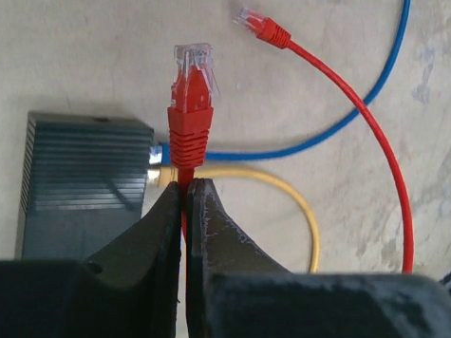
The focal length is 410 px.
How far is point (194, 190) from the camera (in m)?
0.130
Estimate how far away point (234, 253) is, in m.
0.082
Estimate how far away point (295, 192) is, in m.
0.339
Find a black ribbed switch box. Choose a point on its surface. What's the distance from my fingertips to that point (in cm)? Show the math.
Where the fingertips would meet: at (192, 184), depth ≈ 14.8 cm
Black ribbed switch box: at (85, 160), depth ≈ 22.1 cm
Forward = object depth - fingertip depth = 22.1 - 14.8 = 7.3 cm
Right of the fingertips ≈ -6.2 cm
Down from the fingertips ≈ -0.1 cm
Straight-line distance = √(forward² + right² + down²) = √(7.3² + (-6.2)² + (-0.1)²) = 9.6 cm
